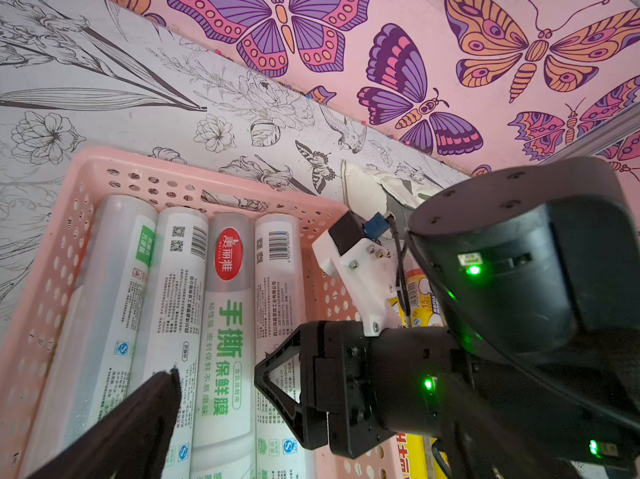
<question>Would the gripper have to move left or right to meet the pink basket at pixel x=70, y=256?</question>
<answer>left</answer>
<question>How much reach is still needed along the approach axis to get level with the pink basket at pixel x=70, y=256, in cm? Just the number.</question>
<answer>10.9</answer>
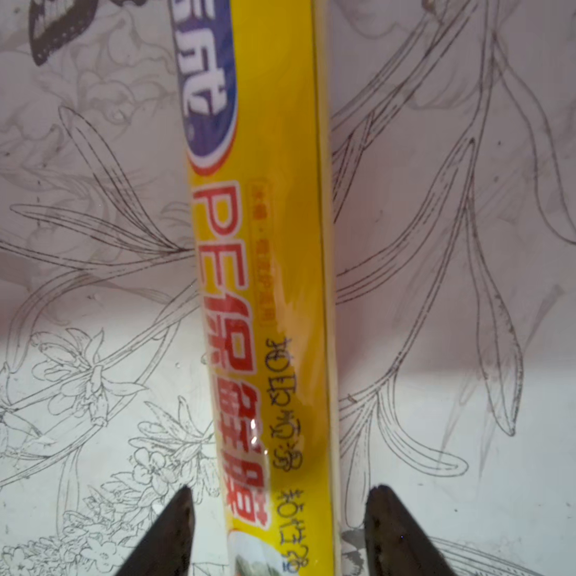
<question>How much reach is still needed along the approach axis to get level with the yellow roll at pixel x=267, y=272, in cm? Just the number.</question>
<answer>1.9</answer>
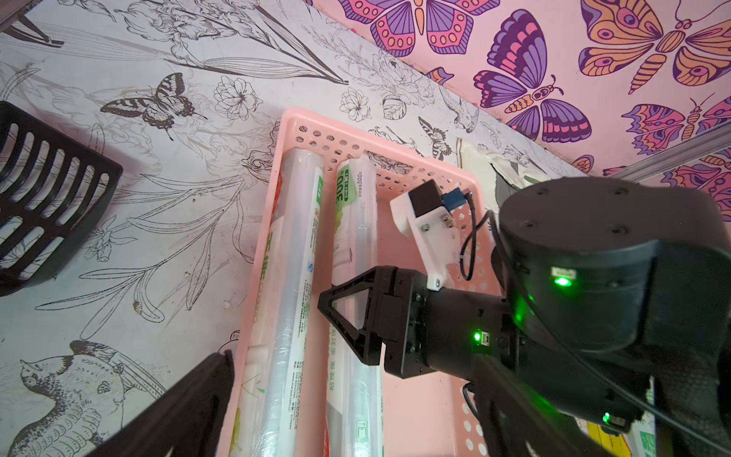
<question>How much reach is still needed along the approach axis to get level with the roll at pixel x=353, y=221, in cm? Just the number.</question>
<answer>16.7</answer>
